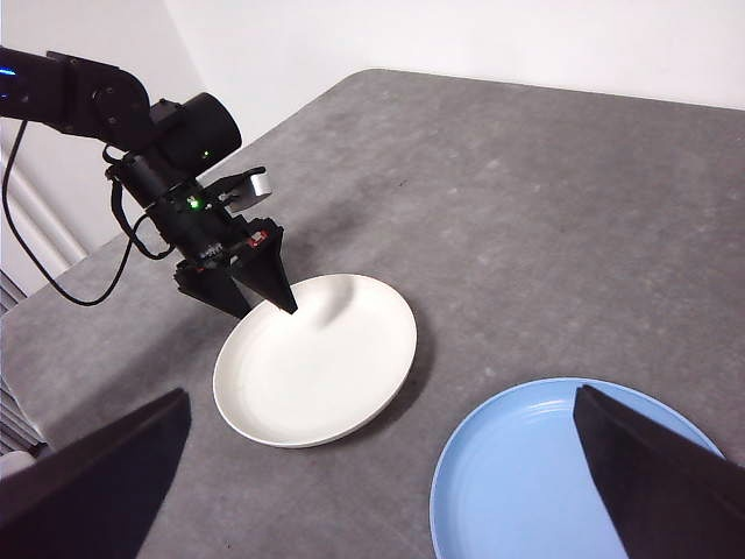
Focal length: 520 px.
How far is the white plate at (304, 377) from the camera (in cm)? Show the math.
Physical size ≈ 19.6 cm
Edges: (222, 414), (410, 309)
Apparent size = √((410 − 222)² + (414 − 309)²) = 215 px
Depth = focal length × physical size ÷ apparent size = 520 × 19.6 ÷ 215 = 47.4 cm
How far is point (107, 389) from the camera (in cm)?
56.2
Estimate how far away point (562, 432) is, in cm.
40.6
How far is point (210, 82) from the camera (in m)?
1.38
